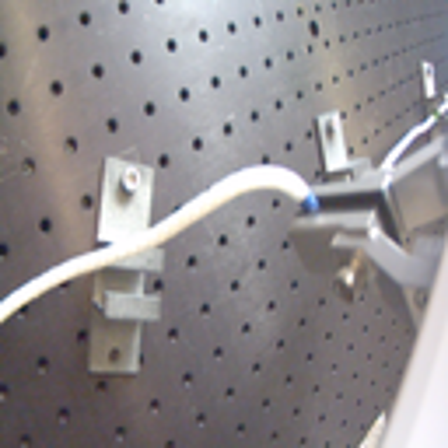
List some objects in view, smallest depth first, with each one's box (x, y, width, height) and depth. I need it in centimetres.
1. metal bracket: [88, 158, 76, 216], 16.7 cm
2. metal screw: [122, 164, 18, 32], 19.4 cm
3. metal bracket: [315, 112, 56, 66], 29.1 cm

